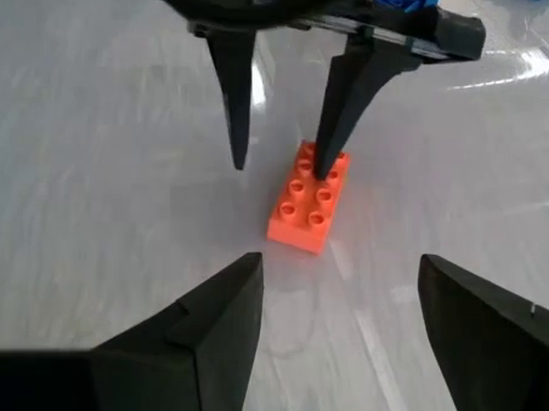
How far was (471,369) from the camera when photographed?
0.078 m

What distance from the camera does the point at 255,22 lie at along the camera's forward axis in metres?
0.172

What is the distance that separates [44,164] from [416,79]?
0.282m

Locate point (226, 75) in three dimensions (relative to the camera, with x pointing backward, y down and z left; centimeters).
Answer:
(-19.0, -6.2, 2.2)

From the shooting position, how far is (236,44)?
182 mm

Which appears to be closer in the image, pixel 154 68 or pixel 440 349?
pixel 440 349

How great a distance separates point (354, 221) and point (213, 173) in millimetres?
93

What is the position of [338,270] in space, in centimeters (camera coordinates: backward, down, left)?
(-22.2, 3.7, -3.6)

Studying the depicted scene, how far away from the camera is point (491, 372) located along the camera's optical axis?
0.236ft

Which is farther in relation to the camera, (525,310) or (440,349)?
(440,349)

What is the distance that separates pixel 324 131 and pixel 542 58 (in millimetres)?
288

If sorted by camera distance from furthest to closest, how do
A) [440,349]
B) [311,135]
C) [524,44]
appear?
[524,44] > [311,135] > [440,349]

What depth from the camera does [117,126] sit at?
0.271 m

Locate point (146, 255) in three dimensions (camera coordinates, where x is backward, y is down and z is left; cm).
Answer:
(-22.0, 2.7, 6.9)

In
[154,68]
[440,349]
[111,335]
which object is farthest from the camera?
[154,68]

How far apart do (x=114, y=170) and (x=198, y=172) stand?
0.050 m

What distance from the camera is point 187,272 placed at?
0.709 feet

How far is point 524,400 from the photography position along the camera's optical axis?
0.206 ft

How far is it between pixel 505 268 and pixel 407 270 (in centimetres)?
6.4

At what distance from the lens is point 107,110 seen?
0.279 meters

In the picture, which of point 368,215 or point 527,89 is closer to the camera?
point 368,215

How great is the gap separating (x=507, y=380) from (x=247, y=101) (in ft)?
0.537

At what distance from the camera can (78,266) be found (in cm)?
21.4
